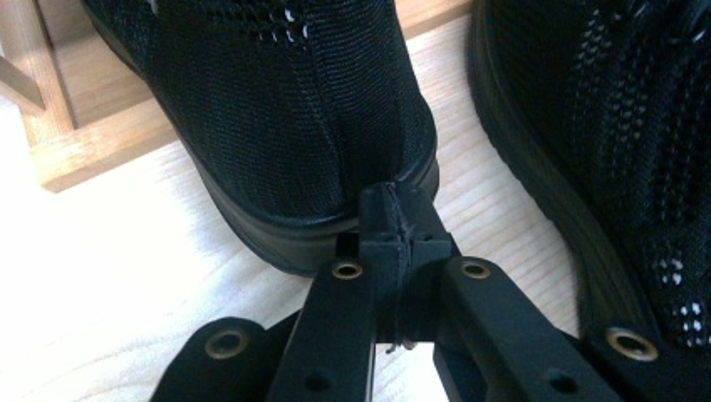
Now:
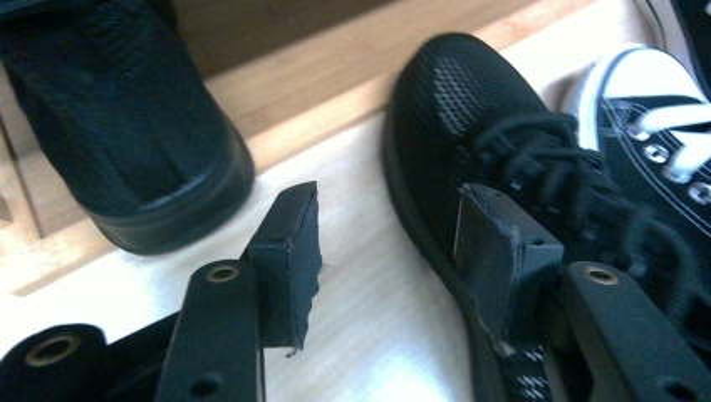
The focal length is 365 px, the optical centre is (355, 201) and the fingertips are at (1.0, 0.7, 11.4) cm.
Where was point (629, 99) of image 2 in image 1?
out of view
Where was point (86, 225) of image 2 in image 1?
[123, 117]
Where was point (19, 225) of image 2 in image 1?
[52, 113]
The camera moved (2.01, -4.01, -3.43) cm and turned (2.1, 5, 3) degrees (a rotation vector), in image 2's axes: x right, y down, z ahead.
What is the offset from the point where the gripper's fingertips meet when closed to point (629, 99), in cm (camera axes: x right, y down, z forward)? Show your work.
In image 1: out of view, so can't triangulate
Depth by eye ~ 21.5 cm
Right of the camera ~ 16.3 cm
Down from the camera ~ -6.1 cm
Offset = (right, down, depth) - fingertips = (16.3, -6.1, 21.5) - (1.0, 0.7, 11.4) = (15.3, -6.8, 10.1) cm
Between the fingers? no
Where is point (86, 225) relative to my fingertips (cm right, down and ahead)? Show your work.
In image 1: (123, 117)
Lens distortion: small
With the camera's turn undone = (123, 117) rotated by (-2.1, -5, -3) degrees = (73, 140)
Shift in y = 140 - 225 = -85 px
Pixels from centre = 140 - 201 = -61 px
Depth = (focal length * move down - pixels from centre * move ahead) / shift = (365 * (-4.01) - (-61) * (-3.43)) / (-85) = (-1463.65 - 209.23) / (-85) = -1672.88 / (-85) = 19.7 cm
Right of the camera ~ -14.7 cm
Down from the camera ~ 1.3 cm
Offset = (right, down, depth) - fingertips = (-14.7, 1.3, 19.7) - (1.0, 0.7, 11.4) = (-15.7, 0.6, 8.3) cm
Between the fingers? no
